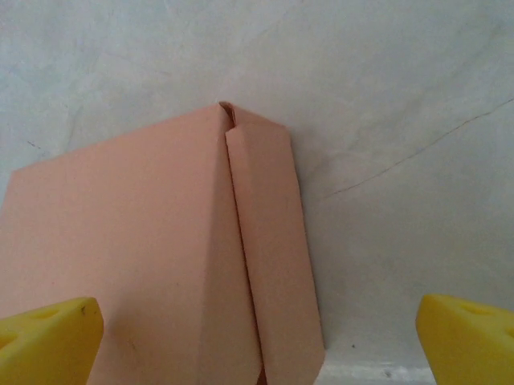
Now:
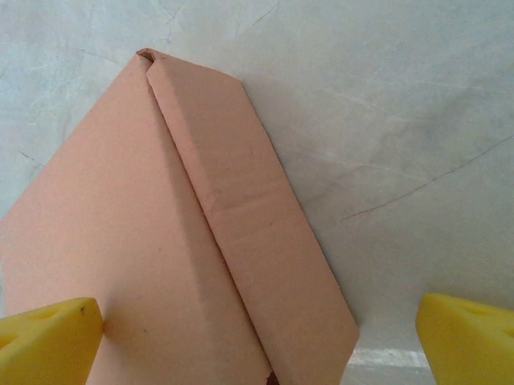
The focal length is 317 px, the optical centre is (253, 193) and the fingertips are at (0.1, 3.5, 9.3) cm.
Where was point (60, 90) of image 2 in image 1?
[73, 84]
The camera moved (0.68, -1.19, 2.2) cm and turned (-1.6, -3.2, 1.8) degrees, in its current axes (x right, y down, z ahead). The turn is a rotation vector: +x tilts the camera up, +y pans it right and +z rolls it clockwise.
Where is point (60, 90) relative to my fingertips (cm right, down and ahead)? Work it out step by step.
Same point in image 1: (73, 84)
Lens distortion: small
Without the rotation = (73, 84) rotated by (1.6, 3.2, -1.8) degrees = (91, 83)
Shift in x = 91 − 60 = 31 px
Pixels from centre = 91 − 253 = -162 px
Depth = (focal length × move right − pixels from centre × move ahead) ÷ shift = (317 × 0.68 − (-162) × 2.2) ÷ 31 = (215.56 − (-356.4)) ÷ 31 = 571.96 ÷ 31 = 18.5 cm
Right of the camera ≈ -11.4 cm
Down from the camera ≈ -6.1 cm
From the fingertips = (right, down, depth) − fingertips = (-11.4, -6.1, 18.5) − (0.1, 3.5, 9.3) = (-11.5, -9.6, 9.2) cm
If I closed now, would that point be between the fingertips? no
